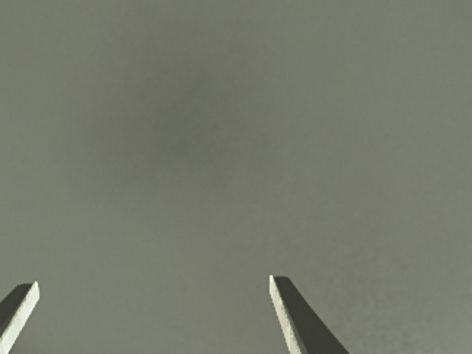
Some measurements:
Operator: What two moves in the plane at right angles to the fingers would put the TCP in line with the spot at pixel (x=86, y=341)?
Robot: The offset is 31 mm left and 53 mm down.
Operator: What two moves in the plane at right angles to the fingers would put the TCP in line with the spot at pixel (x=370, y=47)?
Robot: The offset is 67 mm right and 60 mm up.
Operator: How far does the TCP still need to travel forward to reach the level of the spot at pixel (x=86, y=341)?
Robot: Close to 46 mm.
